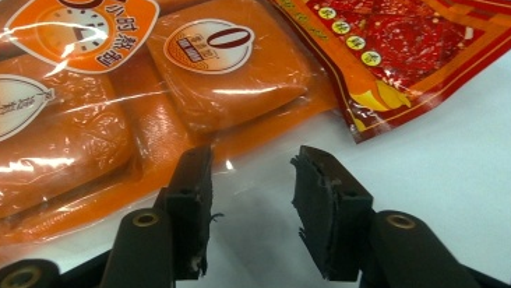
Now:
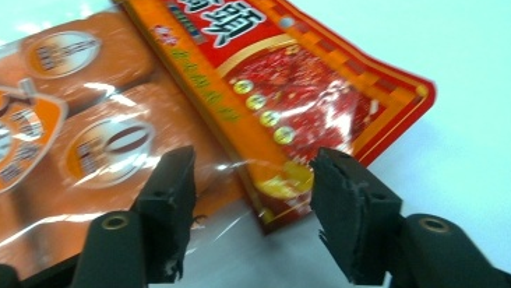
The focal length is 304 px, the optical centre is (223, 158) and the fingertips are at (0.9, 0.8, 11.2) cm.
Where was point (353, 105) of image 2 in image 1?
[443, 34]
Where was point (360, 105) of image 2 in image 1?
[452, 33]
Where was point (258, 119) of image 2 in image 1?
[345, 42]
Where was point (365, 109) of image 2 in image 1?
[458, 36]
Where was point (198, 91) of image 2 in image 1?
[287, 9]
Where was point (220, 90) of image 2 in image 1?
[306, 13]
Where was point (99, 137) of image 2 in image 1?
[200, 34]
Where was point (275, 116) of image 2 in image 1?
[361, 41]
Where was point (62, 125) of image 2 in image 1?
[156, 21]
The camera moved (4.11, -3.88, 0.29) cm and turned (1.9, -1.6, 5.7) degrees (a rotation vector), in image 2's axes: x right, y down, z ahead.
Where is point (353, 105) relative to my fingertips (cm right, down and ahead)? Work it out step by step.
In image 1: (443, 34)
Lens distortion: small
With the camera's turn undone = (443, 34) rotated by (-1.9, 1.6, -5.7) degrees = (440, 22)
Disparity in x = 440 - 353 = 87 px
Pixels from centre = 440 - 223 = 217 px
Depth = (focal length × move right - pixels from centre × move ahead) / disparity = (304 × 4.11 - 217 × 0.29) / 87 = (1249.44 - 62.93) / 87 = 1186.51 / 87 = 13.6 cm
Right of the camera = (x - centre x) × depth / focal length = (353 - 223) × 13.6 / 304 = 5.8 cm
Down from the camera = (y - centre y) × depth / focal length = (105 - 158) × 13.6 / 304 = -2.4 cm
From the fingertips = (right, down, depth) - fingertips = (5.8, -2.4, 13.6) - (0.9, 0.8, 11.2) = (4.9, -3.2, 2.4) cm
Between the fingers? no
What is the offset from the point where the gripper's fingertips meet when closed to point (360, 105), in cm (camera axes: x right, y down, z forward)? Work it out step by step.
In image 1: (452, 33)
Lens distortion: small
With the camera's turn undone = (452, 33) rotated by (-1.9, 1.6, -5.7) degrees = (449, 20)
Disparity in x = 449 - 360 = 89 px
Pixels from centre = 449 - 223 = 226 px
Depth = (focal length × move right - pixels from centre × move ahead) / disparity = (304 × 4.11 - 226 × 0.29) / 89 = (1249.44 - 65.54) / 89 = 1183.9 / 89 = 13.3 cm
Right of the camera = (x - centre x) × depth / focal length = (360 - 223) × 13.3 / 304 = 6.0 cm
Down from the camera = (y - centre y) × depth / focal length = (105 - 158) × 13.3 / 304 = -2.3 cm
From the fingertips = (right, down, depth) - fingertips = (6.0, -2.3, 13.3) - (0.9, 0.8, 11.2) = (5.1, -3.1, 2.1) cm
Between the fingers? no
